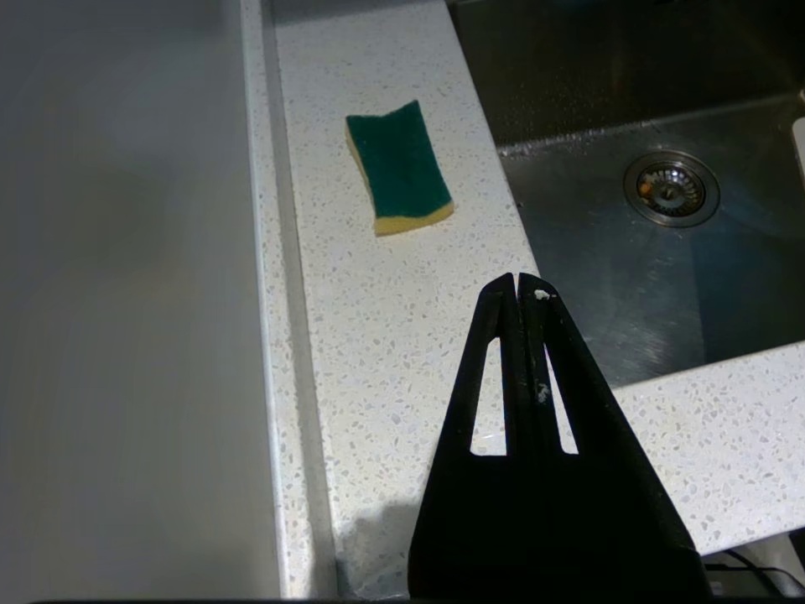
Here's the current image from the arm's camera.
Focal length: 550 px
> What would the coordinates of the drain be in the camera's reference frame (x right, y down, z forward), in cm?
(25.1, -15.5, 68.2)
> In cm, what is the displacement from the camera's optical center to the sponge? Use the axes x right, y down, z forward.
(-6.2, -12.5, 39.1)
